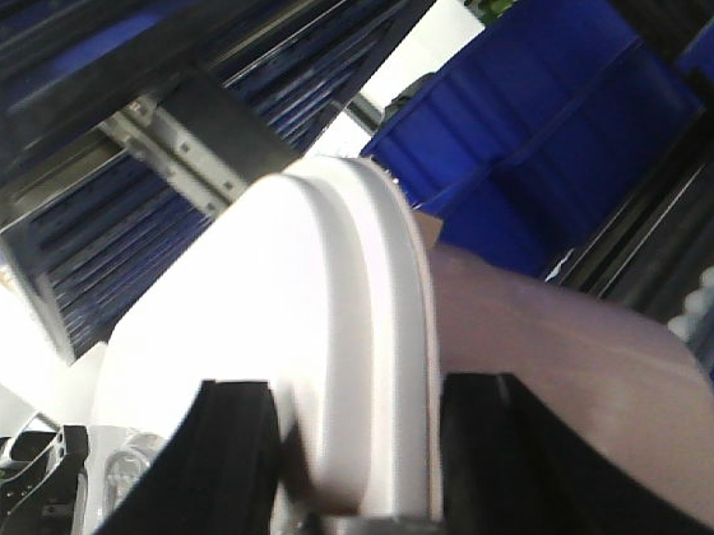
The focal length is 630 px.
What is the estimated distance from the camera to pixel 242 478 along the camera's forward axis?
0.087m

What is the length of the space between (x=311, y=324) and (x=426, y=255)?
0.027 m

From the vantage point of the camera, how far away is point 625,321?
195 millimetres

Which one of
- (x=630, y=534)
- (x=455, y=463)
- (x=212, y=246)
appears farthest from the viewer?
(x=212, y=246)

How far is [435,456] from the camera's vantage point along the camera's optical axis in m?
0.106

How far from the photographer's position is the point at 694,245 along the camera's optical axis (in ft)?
2.342

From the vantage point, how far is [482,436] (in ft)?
0.310

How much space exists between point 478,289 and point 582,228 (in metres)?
0.746

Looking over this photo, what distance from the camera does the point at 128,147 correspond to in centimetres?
58.3

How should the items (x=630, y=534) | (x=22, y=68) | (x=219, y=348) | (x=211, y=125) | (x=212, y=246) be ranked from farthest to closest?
(x=211, y=125) → (x=22, y=68) → (x=212, y=246) → (x=219, y=348) → (x=630, y=534)

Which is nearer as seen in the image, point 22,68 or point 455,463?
point 455,463

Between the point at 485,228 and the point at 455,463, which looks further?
the point at 485,228

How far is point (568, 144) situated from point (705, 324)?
375mm

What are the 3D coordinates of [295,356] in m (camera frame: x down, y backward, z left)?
(0.017, -0.123, 0.012)

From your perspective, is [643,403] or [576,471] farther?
[643,403]

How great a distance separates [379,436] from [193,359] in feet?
0.271

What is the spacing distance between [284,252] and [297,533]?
58mm

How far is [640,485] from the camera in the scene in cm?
8.0

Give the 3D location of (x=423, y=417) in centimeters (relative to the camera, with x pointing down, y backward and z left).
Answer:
(2.5, -10.8, -1.1)

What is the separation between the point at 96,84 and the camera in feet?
1.375

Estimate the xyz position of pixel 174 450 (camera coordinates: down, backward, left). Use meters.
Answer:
(0.026, -0.092, 0.026)

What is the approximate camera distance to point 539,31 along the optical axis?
888 millimetres

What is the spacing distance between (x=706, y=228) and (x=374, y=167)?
2.275 feet
